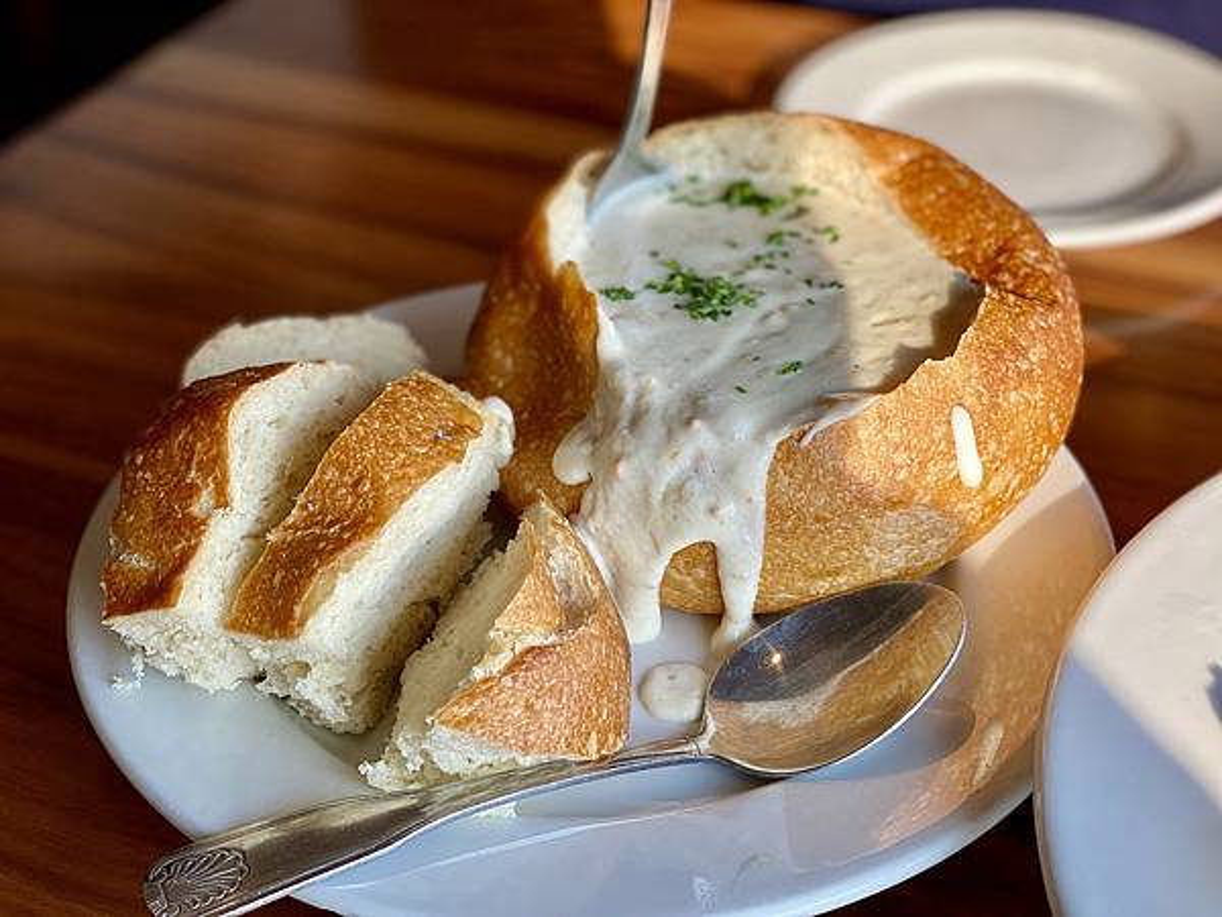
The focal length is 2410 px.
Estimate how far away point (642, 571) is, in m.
0.556
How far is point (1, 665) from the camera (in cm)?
58.7
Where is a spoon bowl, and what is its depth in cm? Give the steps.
Position in the image: (831, 677)
Opposite edges: (705, 746), (962, 608)
Size in pixels = √((962 − 705)² + (746 − 608)²) = 292 px
Physical size ≈ 6.6 cm
Distance from the camera = focal length × physical size ÷ size in pixels = 2410 × 6.6 ÷ 292 = 54.5 cm
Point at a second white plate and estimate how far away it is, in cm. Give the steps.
Position in the image: (1041, 113)
Opposite edges: (805, 60), (1220, 162)
Size in pixels = √((1220 − 805)² + (162 − 60)²) = 427 px
Physical size ≈ 13.6 cm
Distance from the camera = focal length × physical size ÷ size in pixels = 2410 × 13.6 ÷ 427 = 76.8 cm
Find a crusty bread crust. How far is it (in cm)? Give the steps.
Position in the image: (866, 455)
Opposite edges: (475, 388), (1080, 382)
Size in pixels = √((1080 − 475)² + (388 − 382)²) = 605 px
Physical size ≈ 14.2 cm
Distance from the camera = focal length × physical size ÷ size in pixels = 2410 × 14.2 ÷ 605 = 56.6 cm
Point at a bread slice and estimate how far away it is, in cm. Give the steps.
Position in the image: (371, 551)
Opposite edges: (290, 702), (461, 392)
Size in pixels = √((461 − 290)² + (702 − 392)²) = 354 px
Physical size ≈ 8.0 cm
Distance from the camera = focal length × physical size ÷ size in pixels = 2410 × 8.0 ÷ 354 = 54.5 cm
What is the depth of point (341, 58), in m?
0.839
